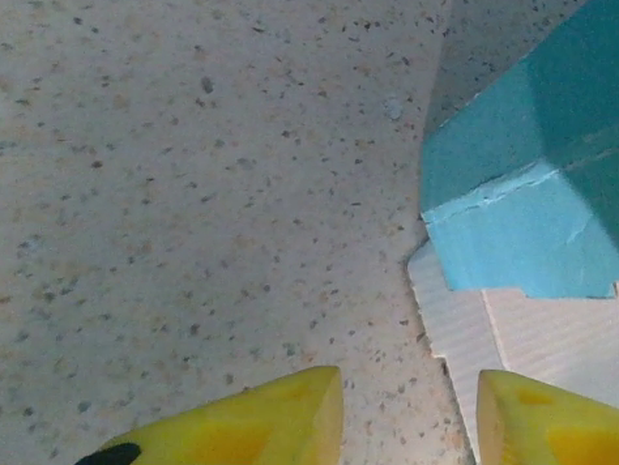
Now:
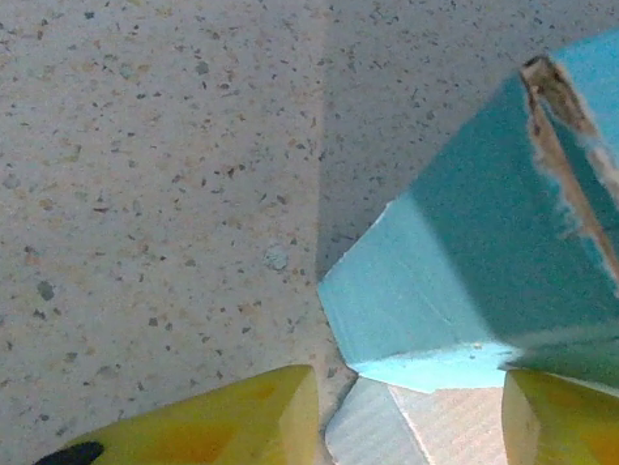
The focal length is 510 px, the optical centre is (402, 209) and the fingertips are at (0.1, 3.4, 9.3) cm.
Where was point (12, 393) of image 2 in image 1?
[174, 158]
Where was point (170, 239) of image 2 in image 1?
[309, 69]
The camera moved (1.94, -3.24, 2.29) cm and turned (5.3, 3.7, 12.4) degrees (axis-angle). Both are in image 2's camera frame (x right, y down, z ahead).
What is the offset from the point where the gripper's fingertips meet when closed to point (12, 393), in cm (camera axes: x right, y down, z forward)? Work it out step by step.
In image 1: (174, 158)
Lens distortion: small
Without the rotation = (174, 158) rotated by (-5.3, -3.7, -12.4) degrees = (133, 259)
Shift in y = 259 - 393 = -134 px
Pixels from centre = 259 - 209 = 50 px
Depth = (focal length * move down - pixels from centre * move ahead) / shift = (510 * (-3.24) - 50 * 2.29) / (-134) = (-1652.4 - 114.5) / (-134) = -1766.9 / (-134) = 13.2 cm
Right of the camera ~ -10.3 cm
Down from the camera ~ 4.8 cm
From the fingertips = (right, down, depth) - fingertips = (-10.3, 4.8, 13.2) - (0.1, 3.4, 9.3) = (-10.4, 1.4, 3.9) cm
Would closing now pinch that exact spot? no
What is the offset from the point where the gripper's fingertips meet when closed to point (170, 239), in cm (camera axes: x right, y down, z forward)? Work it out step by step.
In image 1: (309, 69)
Lens distortion: small
Without the rotation = (309, 69) rotated by (-5.3, -3.7, -12.4) degrees = (254, 143)
Shift in y = 143 - 239 = -96 px
Pixels from centre = 143 - 209 = -66 px
Depth = (focal length * move down - pixels from centre * move ahead) / shift = (510 * (-3.24) - (-66) * 2.29) / (-96) = (-1652.4 - (-151.14)) / (-96) = -1501.26 / (-96) = 15.6 cm
Right of the camera = (x - centre x) * depth / focal length = (170 - 402) * 15.6 / 510 = -7.1 cm
Down from the camera = (y - centre y) * depth / focal length = (239 - 209) * 15.6 / 510 = 0.9 cm
From the fingertips = (right, down, depth) - fingertips = (-7.1, 0.9, 15.6) - (0.1, 3.4, 9.3) = (-7.2, -2.5, 6.3) cm
Would closing now pinch that exact spot? no
